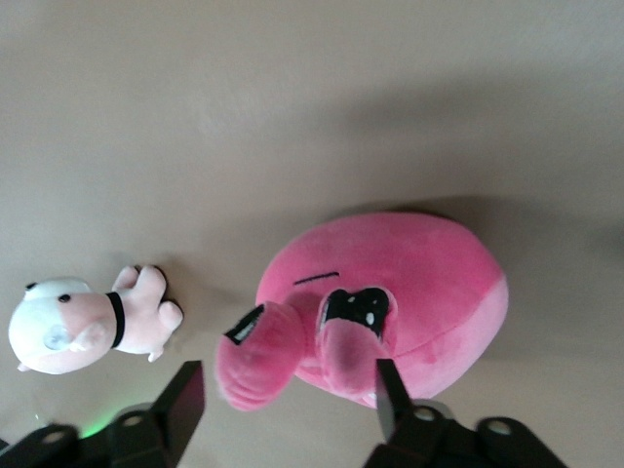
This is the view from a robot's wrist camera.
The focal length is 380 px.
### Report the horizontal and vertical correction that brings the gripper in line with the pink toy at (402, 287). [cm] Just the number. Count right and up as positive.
[6.3, 2.3]

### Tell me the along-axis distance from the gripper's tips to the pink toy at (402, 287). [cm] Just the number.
6.0

